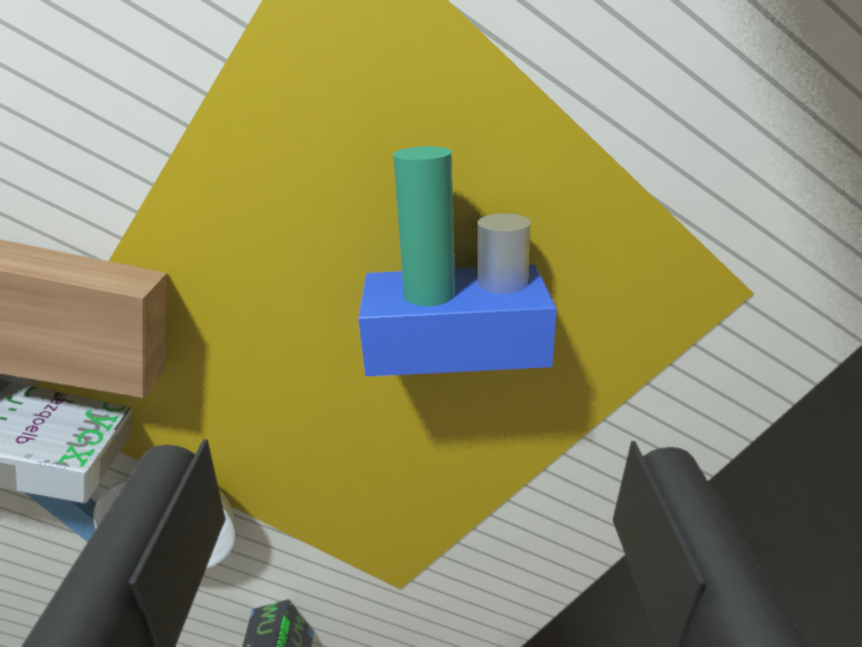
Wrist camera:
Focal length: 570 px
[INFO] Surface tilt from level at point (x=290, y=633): 90°
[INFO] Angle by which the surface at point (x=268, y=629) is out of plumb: 0°
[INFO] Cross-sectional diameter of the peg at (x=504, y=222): 0.02 m
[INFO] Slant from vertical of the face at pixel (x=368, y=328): 90°
